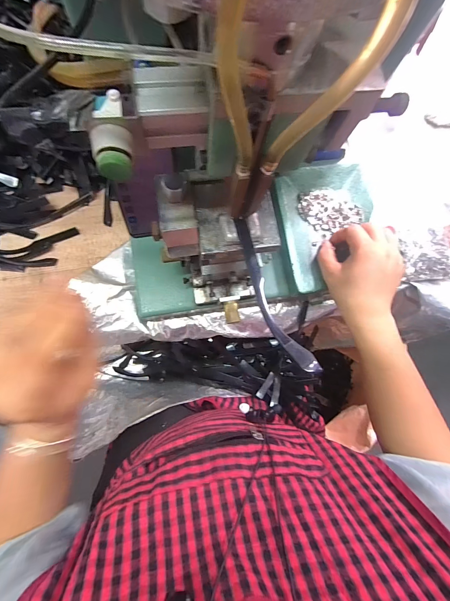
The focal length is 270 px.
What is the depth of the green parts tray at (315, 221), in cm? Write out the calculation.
Edges: (318, 165), (318, 292)
Actual size ≈ 19.5 cm
Size in pixels = 292 - 165 = 127 px
Depth = focal length * actual size / size in pixels = 270 * 19.5 / 127 = 41.5 cm
